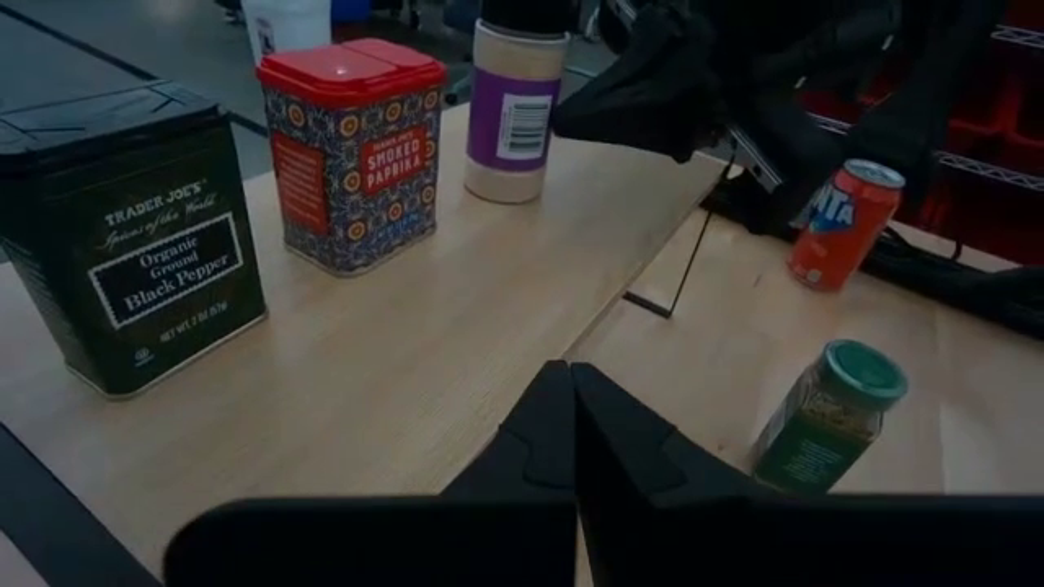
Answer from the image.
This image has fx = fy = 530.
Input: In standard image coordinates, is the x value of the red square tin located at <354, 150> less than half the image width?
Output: yes
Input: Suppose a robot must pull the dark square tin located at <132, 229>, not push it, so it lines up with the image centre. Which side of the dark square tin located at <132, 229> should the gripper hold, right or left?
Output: right
